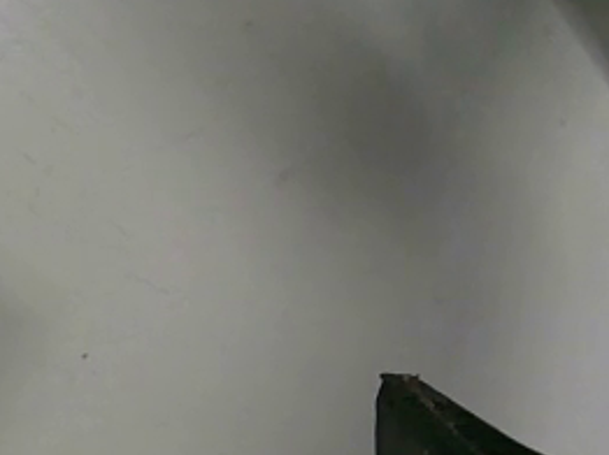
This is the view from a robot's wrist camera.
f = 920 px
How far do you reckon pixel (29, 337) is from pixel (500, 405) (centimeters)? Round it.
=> 24 cm
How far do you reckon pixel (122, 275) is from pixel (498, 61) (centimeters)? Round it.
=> 16 cm
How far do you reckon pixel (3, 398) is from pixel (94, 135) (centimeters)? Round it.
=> 7 cm
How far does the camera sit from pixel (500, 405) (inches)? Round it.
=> 16 in
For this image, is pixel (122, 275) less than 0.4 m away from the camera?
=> Yes
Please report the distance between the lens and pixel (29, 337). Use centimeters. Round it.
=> 23 cm
